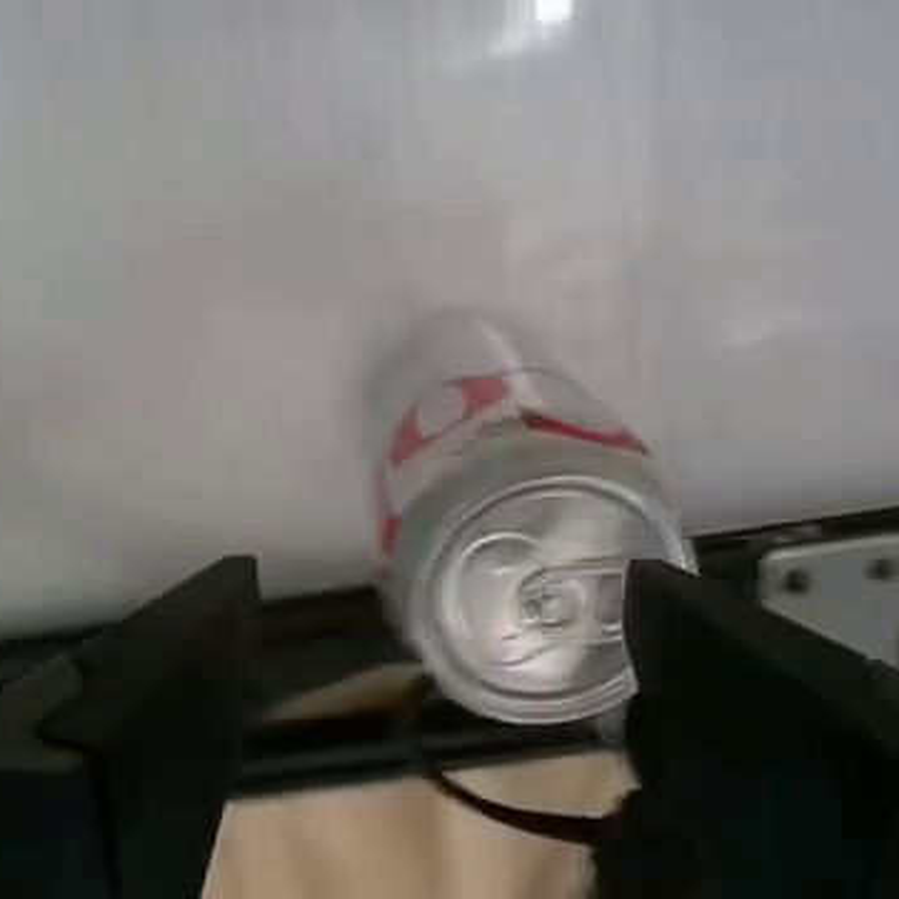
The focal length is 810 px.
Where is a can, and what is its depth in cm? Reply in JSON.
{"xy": [520, 503], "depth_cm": 15.5}
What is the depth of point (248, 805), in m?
0.30
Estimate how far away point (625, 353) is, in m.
0.27
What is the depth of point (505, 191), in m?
0.25
